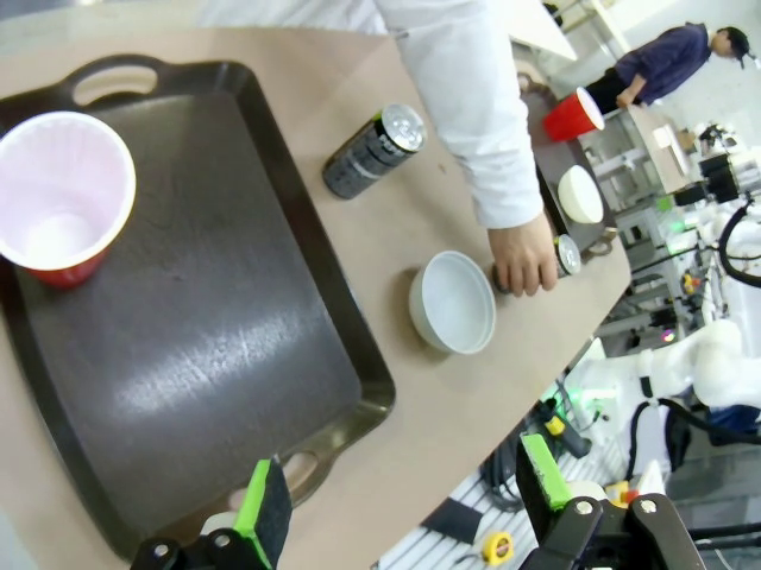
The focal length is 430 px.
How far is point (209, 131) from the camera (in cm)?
37.0
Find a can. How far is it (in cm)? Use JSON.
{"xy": [392, 137], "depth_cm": 35.7}
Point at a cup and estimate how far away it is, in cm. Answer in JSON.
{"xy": [577, 115], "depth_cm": 77.3}
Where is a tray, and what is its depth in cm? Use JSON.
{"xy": [215, 350], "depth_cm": 32.7}
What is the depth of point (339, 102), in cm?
48.8
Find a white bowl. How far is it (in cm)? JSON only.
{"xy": [453, 308], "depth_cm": 49.8}
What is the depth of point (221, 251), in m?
0.35
